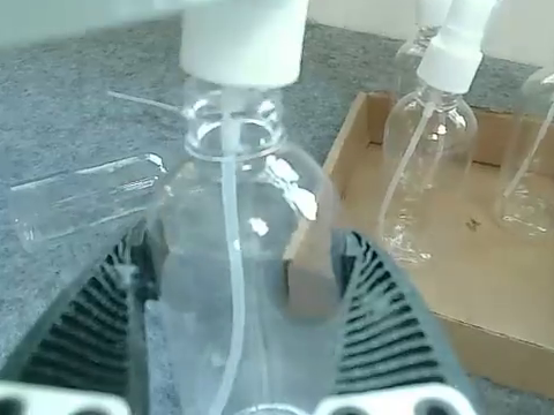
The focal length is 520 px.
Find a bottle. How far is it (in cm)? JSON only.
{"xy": [432, 123], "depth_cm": 23.2}
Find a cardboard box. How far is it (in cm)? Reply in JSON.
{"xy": [526, 306], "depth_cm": 25.6}
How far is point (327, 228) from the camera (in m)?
0.108
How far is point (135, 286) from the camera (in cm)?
10.0
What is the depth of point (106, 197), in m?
0.333
